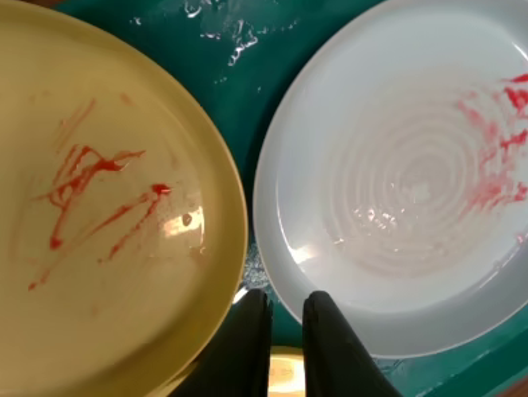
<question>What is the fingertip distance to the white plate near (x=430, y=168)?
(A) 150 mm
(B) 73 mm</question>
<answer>(A) 150 mm</answer>
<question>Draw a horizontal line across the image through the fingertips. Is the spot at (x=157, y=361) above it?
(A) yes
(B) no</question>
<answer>(B) no</answer>
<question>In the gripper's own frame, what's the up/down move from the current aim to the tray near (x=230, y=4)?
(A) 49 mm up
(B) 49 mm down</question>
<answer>(A) 49 mm up</answer>
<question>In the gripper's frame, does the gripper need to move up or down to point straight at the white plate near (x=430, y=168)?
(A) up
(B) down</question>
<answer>(B) down</answer>
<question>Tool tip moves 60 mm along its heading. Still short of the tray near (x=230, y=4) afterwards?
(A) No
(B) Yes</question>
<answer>(B) Yes</answer>
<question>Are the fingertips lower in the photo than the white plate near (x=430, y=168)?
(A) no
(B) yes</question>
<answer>(B) yes</answer>
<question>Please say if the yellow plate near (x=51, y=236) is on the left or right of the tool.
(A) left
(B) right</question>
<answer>(A) left</answer>
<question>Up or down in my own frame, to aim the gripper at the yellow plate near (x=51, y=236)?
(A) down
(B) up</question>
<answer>(A) down</answer>
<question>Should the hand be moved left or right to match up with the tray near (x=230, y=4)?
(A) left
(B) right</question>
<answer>(A) left</answer>
